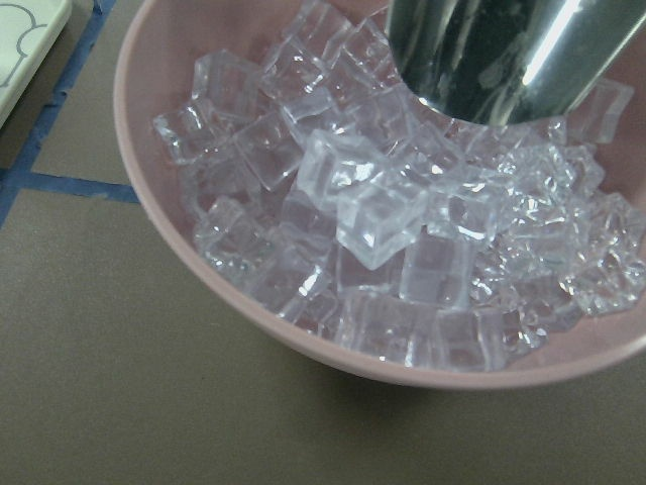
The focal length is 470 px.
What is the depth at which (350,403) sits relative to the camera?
0.652 ft

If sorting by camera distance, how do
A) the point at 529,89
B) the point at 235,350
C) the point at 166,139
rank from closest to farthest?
the point at 529,89, the point at 166,139, the point at 235,350

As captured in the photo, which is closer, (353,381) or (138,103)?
(138,103)

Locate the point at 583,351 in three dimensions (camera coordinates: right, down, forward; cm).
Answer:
(6.8, 2.8, 12.3)

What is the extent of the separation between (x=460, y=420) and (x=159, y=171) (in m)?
0.155

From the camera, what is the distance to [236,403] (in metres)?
0.195

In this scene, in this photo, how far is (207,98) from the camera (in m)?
0.185

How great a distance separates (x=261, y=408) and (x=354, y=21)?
181mm

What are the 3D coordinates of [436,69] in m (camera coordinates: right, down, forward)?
(0.036, -0.056, 0.149)

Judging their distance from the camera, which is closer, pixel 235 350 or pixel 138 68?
pixel 138 68

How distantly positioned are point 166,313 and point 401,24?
151 mm

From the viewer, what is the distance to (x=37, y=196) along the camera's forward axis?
232mm

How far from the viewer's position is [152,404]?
19.3 centimetres

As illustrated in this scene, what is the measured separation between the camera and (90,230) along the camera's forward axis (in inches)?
8.88

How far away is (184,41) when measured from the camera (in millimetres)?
182

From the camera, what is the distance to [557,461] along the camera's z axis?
0.194 metres

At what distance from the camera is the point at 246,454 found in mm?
187

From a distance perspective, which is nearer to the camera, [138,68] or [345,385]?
[138,68]

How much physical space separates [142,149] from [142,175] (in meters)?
0.017

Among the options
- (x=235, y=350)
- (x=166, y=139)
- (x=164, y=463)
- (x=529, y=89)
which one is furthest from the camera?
(x=235, y=350)

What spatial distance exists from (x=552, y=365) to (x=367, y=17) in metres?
0.177

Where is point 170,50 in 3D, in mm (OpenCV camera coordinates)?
(-57, -73, 175)

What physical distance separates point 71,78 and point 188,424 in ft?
0.676
